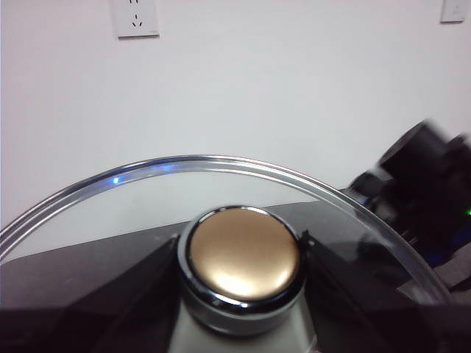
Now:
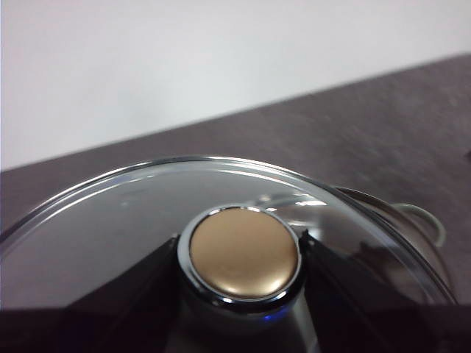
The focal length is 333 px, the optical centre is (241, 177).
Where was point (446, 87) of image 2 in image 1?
hidden
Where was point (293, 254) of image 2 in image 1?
moved
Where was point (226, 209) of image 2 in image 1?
moved
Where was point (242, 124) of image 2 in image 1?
hidden
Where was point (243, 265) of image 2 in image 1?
moved
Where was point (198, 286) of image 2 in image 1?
moved
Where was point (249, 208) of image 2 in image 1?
moved
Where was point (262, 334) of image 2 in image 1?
moved
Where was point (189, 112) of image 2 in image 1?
[207, 198]
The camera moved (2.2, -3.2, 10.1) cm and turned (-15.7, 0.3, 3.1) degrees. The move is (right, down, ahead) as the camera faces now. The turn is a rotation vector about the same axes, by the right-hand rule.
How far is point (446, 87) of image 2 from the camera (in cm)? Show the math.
Match in image 1: hidden, so can't triangulate
Depth ~ 89.9 cm
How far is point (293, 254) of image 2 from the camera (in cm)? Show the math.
Match in image 1: it moved, so can't triangulate
Depth ~ 10.9 cm
